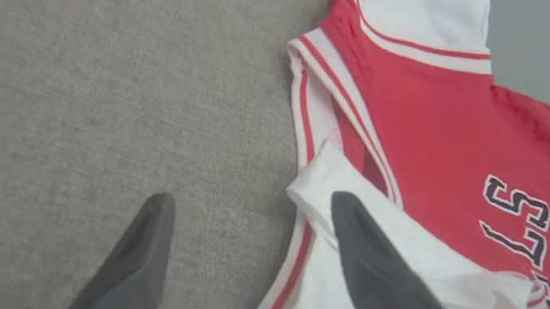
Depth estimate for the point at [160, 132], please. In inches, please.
about 6.2 in
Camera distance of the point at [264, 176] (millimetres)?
about 173 mm
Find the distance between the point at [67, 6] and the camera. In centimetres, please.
about 16.2 cm
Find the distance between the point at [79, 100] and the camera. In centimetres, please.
about 14.7 cm
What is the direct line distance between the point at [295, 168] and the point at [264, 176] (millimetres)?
about 18 mm
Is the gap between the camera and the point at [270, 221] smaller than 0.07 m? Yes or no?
no
